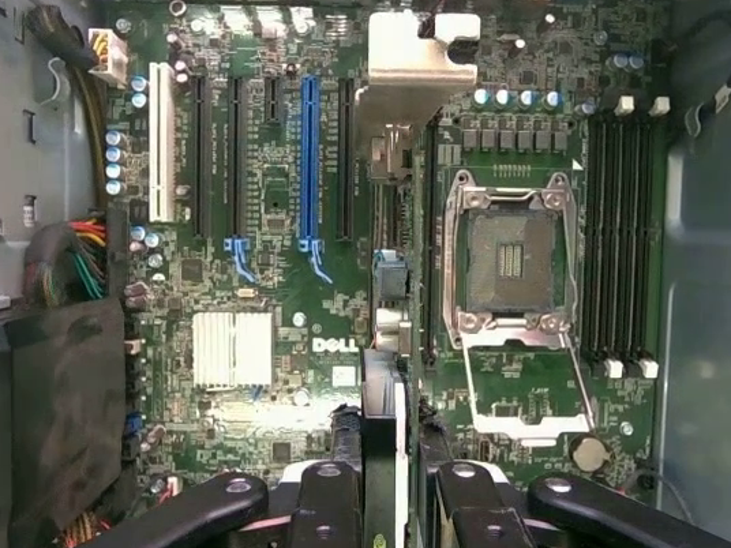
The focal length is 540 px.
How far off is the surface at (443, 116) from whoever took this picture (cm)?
30.4cm
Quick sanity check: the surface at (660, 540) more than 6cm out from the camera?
Yep
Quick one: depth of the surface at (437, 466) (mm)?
115mm
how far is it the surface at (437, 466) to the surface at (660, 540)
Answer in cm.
4.4cm
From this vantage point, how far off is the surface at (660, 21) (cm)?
30.5cm
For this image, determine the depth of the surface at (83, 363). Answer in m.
0.240m
